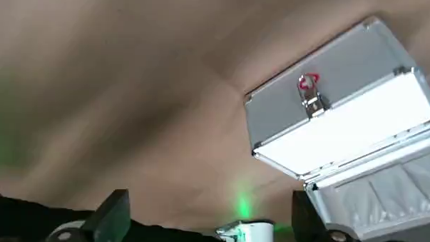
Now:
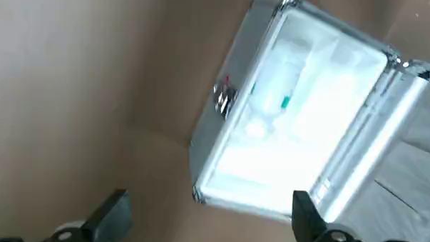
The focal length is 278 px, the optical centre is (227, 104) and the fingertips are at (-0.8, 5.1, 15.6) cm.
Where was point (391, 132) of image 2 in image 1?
[397, 157]
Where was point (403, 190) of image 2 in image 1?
[383, 195]
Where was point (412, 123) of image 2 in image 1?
[414, 159]
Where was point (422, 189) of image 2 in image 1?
[396, 201]
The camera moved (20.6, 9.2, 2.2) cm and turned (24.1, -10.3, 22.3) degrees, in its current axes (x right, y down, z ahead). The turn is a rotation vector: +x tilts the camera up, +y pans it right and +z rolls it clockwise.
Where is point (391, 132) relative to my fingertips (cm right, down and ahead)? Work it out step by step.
In image 1: (397, 157)
Lens distortion: small
With the camera's turn undone = (397, 157) rotated by (-24.1, 10.3, -22.3) degrees = (544, 205)
Disparity in x = 544 - 391 = 153 px
Pixels from centre = 544 - 227 = 317 px
Depth = (focal length * move right - pixels from centre * move ahead) / disparity = (278 * 20.6 - 317 * 2.2) / 153 = (5726.8 - 697.4) / 153 = 5029.4 / 153 = 32.9 cm
Right of the camera ~ 19.7 cm
Down from the camera ~ 3.3 cm
Offset = (right, down, depth) - fingertips = (19.7, 3.3, 32.9) - (-0.8, 5.1, 15.6) = (20.5, -1.8, 17.3) cm
Between the fingers? no
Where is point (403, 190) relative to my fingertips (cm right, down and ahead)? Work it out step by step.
In image 1: (383, 195)
Lens distortion: small
With the camera's turn undone = (383, 195) rotated by (-24.1, 10.3, -22.3) degrees = (568, 265)
Disparity in x = 568 - 403 = 165 px
Pixels from centre = 568 - 227 = 341 px
Depth = (focal length * move right - pixels from centre * move ahead) / disparity = (278 * 20.6 - 341 * 2.2) / 165 = (5726.8 - 750.2) / 165 = 4976.6 / 165 = 30.2 cm
Right of the camera ~ 19.4 cm
Down from the camera ~ 9.5 cm
Offset = (right, down, depth) - fingertips = (19.4, 9.5, 30.2) - (-0.8, 5.1, 15.6) = (20.2, 4.4, 14.6) cm
Between the fingers? no
